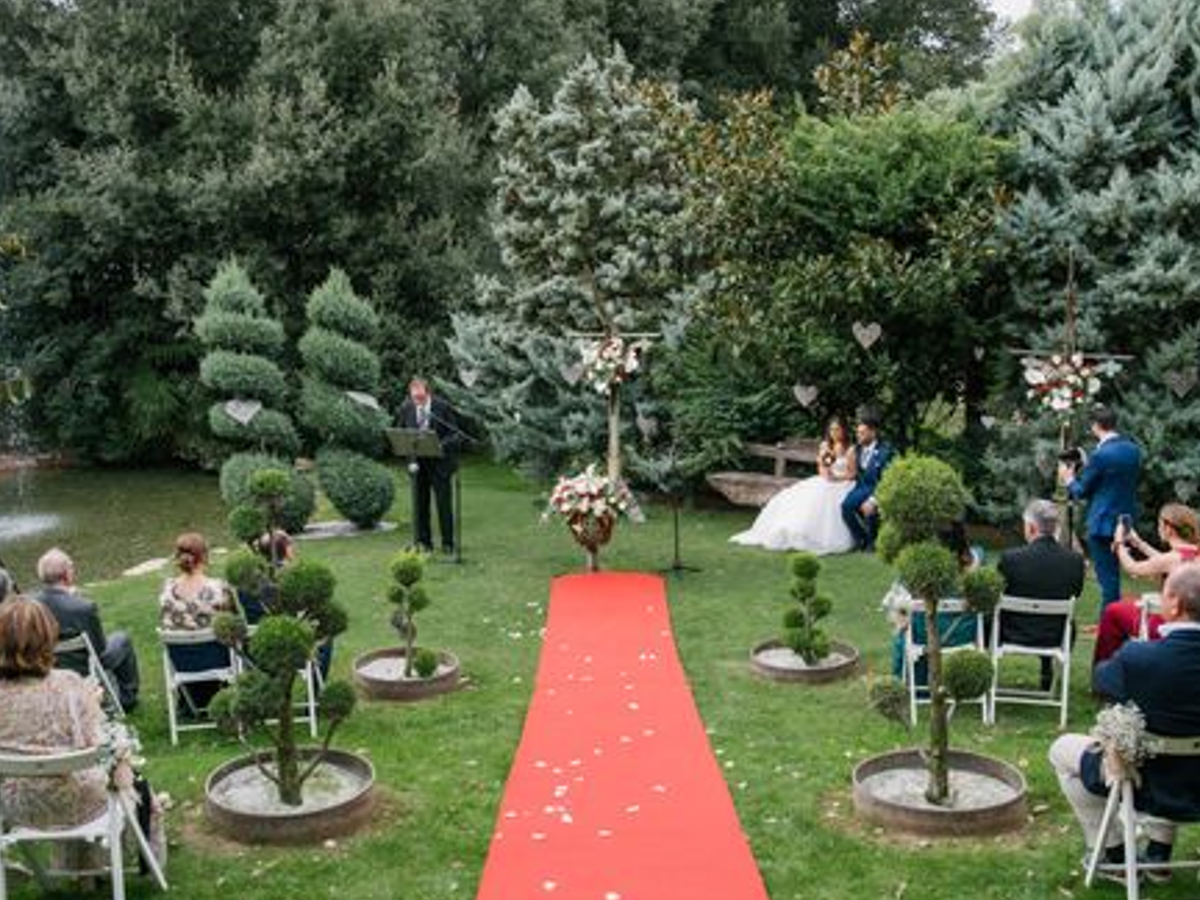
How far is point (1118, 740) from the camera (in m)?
5.594
